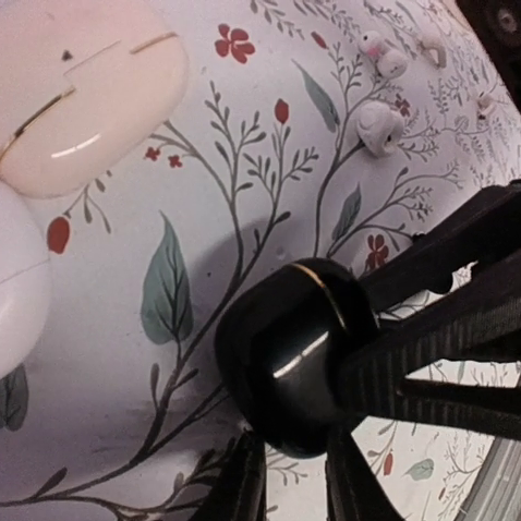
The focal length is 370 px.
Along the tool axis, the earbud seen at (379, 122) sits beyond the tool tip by 8.6cm.
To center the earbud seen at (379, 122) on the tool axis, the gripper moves 3.3cm to the right and 7.6cm up.
